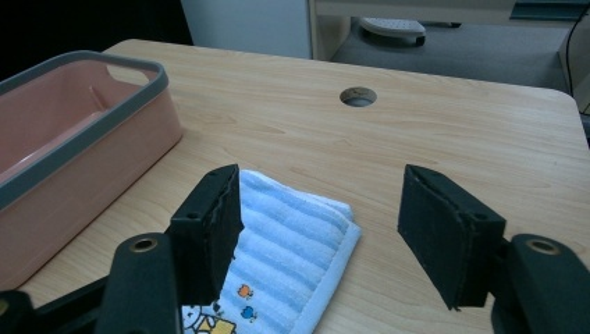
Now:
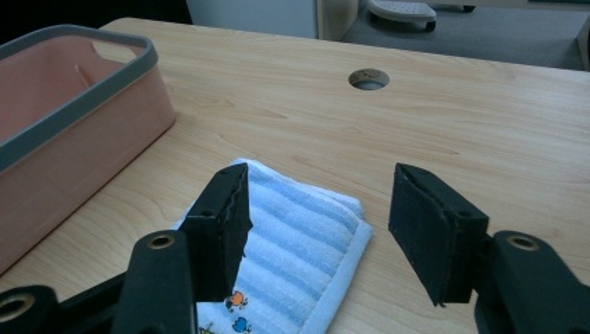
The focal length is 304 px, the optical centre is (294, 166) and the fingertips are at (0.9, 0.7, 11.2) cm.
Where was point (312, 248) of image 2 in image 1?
[308, 247]
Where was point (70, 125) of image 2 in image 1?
[93, 143]
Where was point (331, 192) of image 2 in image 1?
[325, 198]
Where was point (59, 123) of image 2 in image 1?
[85, 141]
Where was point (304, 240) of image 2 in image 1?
[301, 240]
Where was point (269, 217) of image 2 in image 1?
[270, 221]
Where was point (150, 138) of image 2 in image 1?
[161, 152]
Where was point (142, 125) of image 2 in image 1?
[154, 141]
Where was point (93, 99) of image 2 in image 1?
[113, 120]
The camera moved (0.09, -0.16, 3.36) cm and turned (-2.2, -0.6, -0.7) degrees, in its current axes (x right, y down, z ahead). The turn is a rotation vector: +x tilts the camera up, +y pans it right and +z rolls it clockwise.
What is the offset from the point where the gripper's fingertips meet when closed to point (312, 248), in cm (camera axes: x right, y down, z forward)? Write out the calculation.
Same point in image 1: (308, 247)
Lens distortion: small
Without the rotation = (308, 247) rotated by (2.2, 0.6, 0.7) degrees = (310, 235)
Shift in y = 235 - 248 = -13 px
Pixels from centre = 235 - 166 = 69 px
Depth = (focal length × move down - pixels from centre × move ahead) / shift = (304 × (-0.16) - 69 × 3.36) / (-13) = (-48.64 - 231.84) / (-13) = -280.48 / (-13) = 21.6 cm
Right of the camera = (x - centre x) × depth / focal length = (312 - 294) × 21.6 / 304 = 1.3 cm
Down from the camera = (y - centre y) × depth / focal length = (248 - 166) × 21.6 / 304 = 5.8 cm
Offset = (right, down, depth) - fingertips = (1.3, 5.8, 21.6) - (0.9, 0.7, 11.2) = (0.4, 5.1, 10.4) cm
Between the fingers? no
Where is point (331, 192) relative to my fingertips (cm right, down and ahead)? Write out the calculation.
Same point in image 1: (325, 198)
Lens distortion: small
Without the rotation = (325, 198) rotated by (2.2, 0.6, 0.7) degrees = (328, 187)
Shift in y = 187 - 192 = -5 px, too small to triangulate
Depth ≈ 24.2 cm
Right of the camera = (x - centre x) × depth / focal length = (331 - 294) × 24.2 / 304 = 2.9 cm
Down from the camera = (y - centre y) × depth / focal length = (192 - 166) × 24.2 / 304 = 2.1 cm
Offset = (right, down, depth) - fingertips = (2.9, 2.1, 24.2) - (0.9, 0.7, 11.2) = (2.0, 1.4, 13.0) cm
Between the fingers? no
